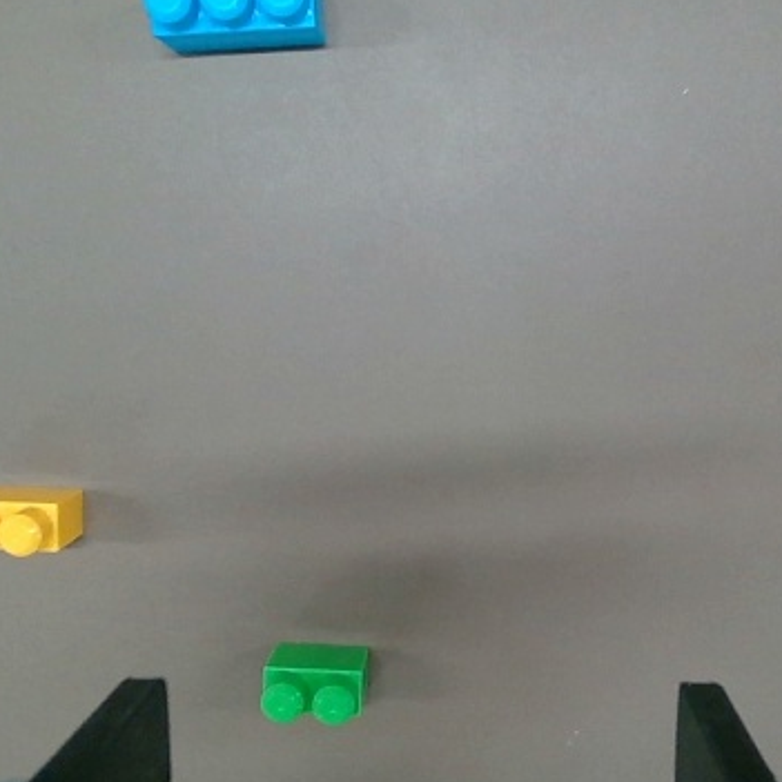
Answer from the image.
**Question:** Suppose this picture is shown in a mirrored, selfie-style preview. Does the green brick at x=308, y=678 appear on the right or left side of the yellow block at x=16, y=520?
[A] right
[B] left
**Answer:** B

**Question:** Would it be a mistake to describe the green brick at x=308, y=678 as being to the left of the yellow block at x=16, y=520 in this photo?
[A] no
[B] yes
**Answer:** B

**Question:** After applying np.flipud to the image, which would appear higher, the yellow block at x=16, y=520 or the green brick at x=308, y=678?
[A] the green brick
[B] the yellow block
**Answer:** A

